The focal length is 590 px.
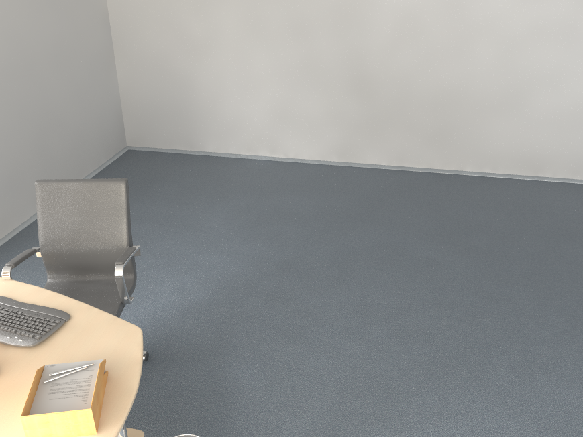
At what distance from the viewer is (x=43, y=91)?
16.7 feet

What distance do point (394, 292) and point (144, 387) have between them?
69.3 inches

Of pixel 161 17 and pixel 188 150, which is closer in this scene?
pixel 161 17

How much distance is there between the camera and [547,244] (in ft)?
15.2

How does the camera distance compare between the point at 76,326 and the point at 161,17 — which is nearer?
the point at 76,326

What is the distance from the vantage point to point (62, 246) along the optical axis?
320 cm

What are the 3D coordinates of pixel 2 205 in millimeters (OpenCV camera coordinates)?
(-2280, -103, 4698)

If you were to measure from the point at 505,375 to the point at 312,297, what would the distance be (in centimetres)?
131

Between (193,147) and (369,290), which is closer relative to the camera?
(369,290)

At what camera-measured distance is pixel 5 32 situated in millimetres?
4557

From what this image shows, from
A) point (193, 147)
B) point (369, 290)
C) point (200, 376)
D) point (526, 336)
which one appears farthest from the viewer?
point (193, 147)

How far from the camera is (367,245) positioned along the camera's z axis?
183 inches

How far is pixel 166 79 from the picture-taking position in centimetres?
617

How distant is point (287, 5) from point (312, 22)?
28 cm

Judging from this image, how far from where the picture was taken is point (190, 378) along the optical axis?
3316 mm

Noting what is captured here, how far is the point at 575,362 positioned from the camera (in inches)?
134

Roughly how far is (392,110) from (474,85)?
786 mm

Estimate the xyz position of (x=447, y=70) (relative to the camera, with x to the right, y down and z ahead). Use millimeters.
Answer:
(1452, -1373, 5525)

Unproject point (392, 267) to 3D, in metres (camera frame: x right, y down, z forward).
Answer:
(0.74, 0.36, 4.35)

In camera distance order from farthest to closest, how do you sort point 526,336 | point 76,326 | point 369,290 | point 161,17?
1. point 161,17
2. point 369,290
3. point 526,336
4. point 76,326

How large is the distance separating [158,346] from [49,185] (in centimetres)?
113

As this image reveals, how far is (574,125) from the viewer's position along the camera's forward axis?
18.0 ft

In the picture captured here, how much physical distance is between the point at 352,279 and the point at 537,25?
2892 millimetres
